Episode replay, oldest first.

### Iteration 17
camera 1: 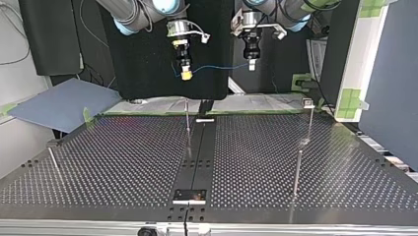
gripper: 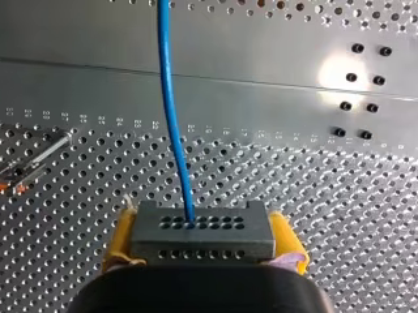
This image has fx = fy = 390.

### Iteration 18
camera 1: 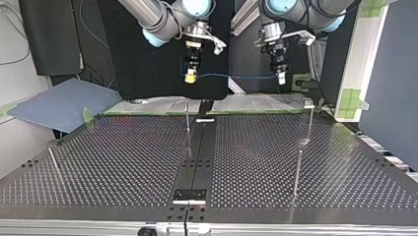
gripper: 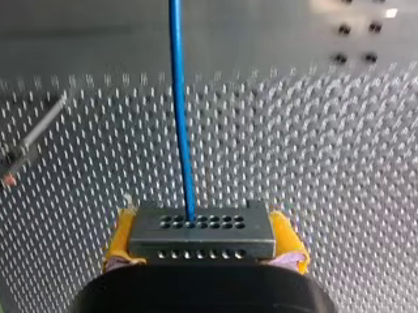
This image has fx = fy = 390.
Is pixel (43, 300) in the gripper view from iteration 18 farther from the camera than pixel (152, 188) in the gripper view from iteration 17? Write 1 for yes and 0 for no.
1
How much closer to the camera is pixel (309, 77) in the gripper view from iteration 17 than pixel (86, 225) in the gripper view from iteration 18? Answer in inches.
4.6 inches.
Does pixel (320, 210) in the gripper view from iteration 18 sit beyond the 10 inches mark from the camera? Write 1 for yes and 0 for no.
1
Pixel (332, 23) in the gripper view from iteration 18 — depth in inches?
Roughly 15.5 inches.
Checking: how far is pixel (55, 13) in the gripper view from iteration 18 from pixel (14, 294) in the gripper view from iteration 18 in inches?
Roughly 18.6 inches.
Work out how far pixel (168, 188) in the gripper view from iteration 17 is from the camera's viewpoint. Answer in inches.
Roughly 18.1 inches.
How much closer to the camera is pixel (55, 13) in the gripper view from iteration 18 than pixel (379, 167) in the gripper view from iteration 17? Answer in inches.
2.7 inches.
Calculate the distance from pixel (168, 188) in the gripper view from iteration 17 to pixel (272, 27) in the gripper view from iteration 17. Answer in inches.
Roughly 8.2 inches.
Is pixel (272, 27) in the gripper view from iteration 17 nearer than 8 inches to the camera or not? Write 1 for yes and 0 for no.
0
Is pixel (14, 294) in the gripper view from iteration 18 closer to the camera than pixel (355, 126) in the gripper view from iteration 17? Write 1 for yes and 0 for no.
0
